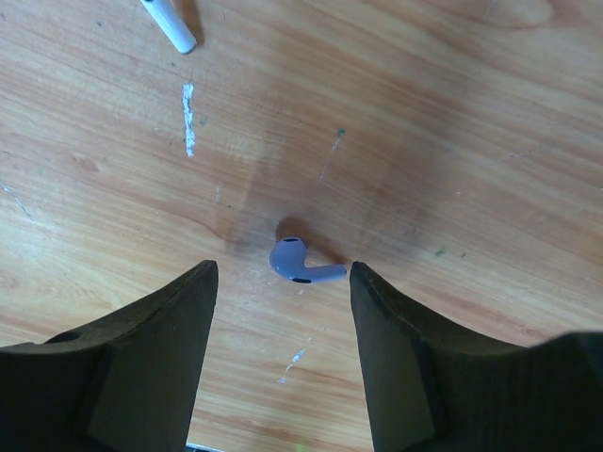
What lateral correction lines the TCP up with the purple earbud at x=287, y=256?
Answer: About 2mm right.
